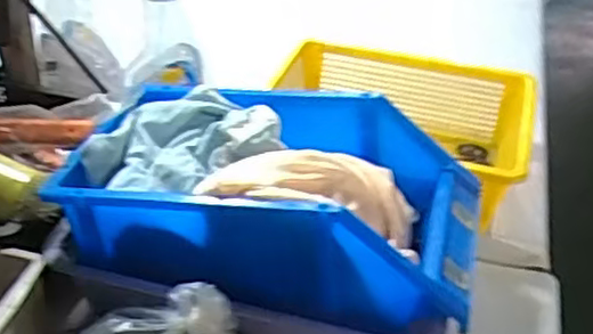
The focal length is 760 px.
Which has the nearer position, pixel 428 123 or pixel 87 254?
pixel 87 254

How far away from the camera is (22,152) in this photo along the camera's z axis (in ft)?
2.47

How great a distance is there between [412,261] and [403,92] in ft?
1.48

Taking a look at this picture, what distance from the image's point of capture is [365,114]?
0.75 m

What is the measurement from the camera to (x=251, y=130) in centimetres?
71.2

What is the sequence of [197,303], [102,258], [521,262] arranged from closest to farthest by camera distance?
[197,303]
[102,258]
[521,262]

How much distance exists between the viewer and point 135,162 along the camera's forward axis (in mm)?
695

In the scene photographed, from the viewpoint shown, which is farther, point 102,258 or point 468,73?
point 468,73

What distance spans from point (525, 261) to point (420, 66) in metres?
0.29

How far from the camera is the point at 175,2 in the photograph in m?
0.83

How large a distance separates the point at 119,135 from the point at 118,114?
1.75 inches

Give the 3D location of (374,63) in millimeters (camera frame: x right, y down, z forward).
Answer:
(100, -132, 983)

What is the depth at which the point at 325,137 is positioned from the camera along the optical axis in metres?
0.74

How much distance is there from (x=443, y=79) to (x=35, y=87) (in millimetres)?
516

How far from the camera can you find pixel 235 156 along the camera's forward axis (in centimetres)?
71.1

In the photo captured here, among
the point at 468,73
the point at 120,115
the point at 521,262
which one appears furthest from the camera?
the point at 468,73

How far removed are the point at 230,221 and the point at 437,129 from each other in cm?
50.0

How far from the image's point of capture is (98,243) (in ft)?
2.15

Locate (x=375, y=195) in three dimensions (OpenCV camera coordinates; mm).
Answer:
(70, 25, 675)

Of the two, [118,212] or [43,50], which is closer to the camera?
[118,212]

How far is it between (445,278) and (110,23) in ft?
1.65

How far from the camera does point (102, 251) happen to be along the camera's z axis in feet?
2.17

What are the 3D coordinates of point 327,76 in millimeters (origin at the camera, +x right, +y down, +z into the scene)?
(40, -115, 983)
